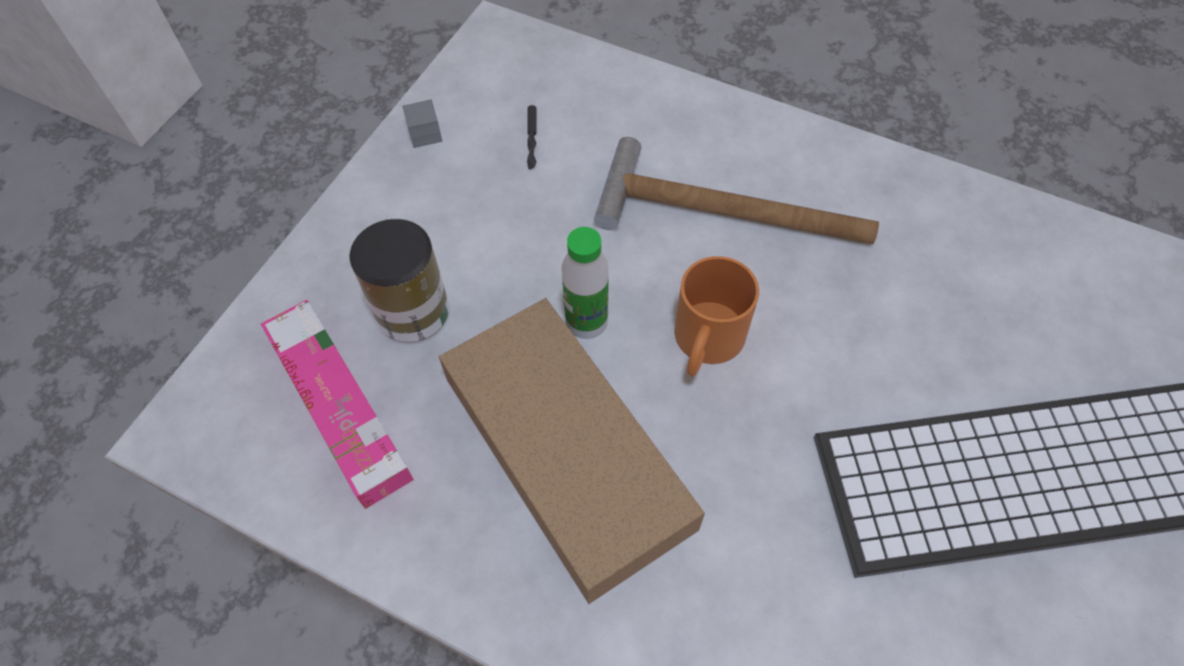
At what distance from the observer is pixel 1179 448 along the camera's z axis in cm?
76.5

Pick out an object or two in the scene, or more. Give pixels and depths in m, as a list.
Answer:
- keyboard (1007, 479): 0.752 m
- bottle (585, 284): 0.761 m

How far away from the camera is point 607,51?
104.5cm

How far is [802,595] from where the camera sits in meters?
0.721

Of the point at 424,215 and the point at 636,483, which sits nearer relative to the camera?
the point at 636,483

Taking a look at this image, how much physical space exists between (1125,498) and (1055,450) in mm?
65

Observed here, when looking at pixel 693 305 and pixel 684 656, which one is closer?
pixel 684 656

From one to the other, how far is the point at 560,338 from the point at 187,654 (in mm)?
958

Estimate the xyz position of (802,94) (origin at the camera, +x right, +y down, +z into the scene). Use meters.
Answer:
(0.471, -0.533, 1.916)

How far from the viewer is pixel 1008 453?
0.767 meters

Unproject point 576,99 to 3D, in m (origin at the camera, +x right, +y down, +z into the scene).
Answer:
(-0.018, -0.274, 1.006)

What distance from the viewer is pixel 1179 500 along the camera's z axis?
0.744m

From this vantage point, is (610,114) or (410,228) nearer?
(410,228)

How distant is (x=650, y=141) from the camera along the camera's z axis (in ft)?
3.190

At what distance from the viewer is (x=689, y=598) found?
72.1cm

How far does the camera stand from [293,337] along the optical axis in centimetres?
81.1

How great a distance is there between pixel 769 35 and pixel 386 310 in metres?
1.522

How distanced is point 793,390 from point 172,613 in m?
1.100
